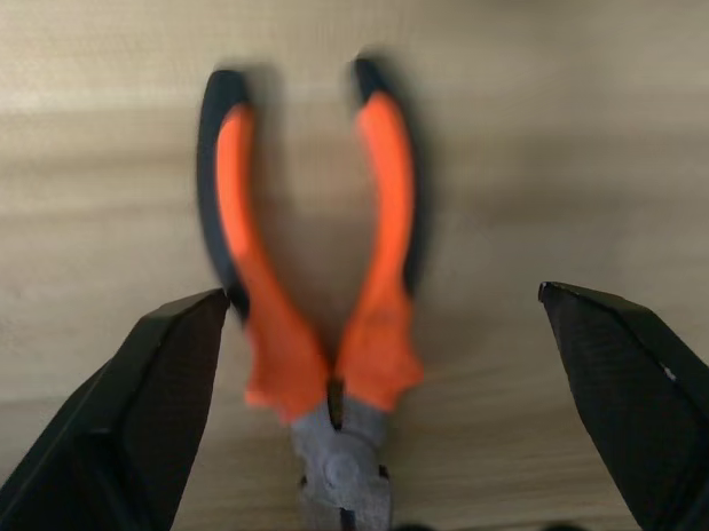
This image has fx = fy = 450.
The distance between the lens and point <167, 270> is 11.8 cm.
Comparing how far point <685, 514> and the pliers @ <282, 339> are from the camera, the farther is the pliers @ <282, 339>.
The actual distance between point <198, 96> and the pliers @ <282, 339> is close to 6.8 cm.
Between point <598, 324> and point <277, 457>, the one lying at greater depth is point <277, 457>.
